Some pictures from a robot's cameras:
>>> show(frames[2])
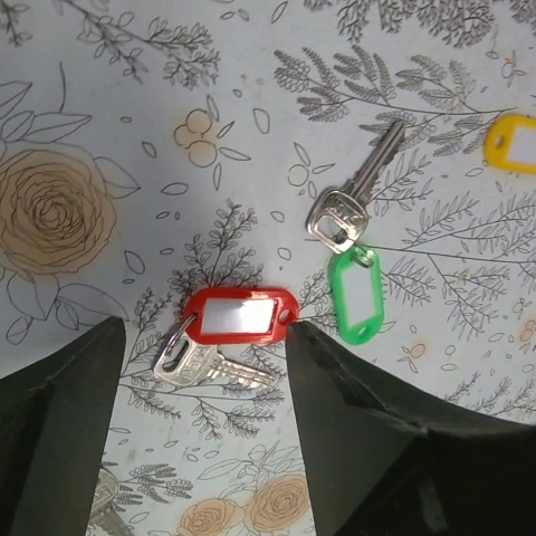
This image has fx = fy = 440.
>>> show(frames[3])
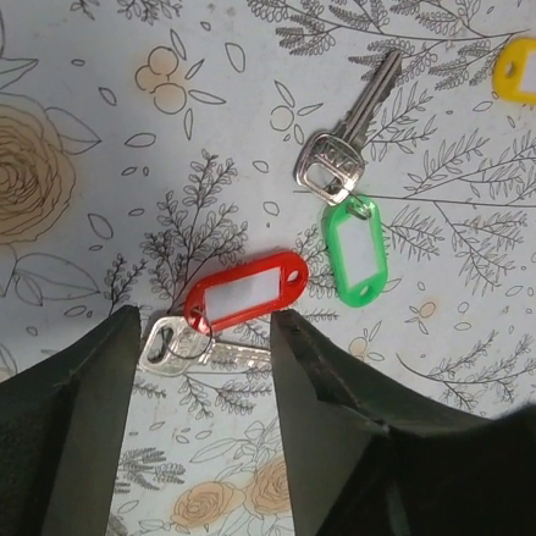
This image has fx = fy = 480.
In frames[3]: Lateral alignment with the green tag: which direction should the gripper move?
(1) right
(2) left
1
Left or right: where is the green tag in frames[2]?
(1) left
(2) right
2
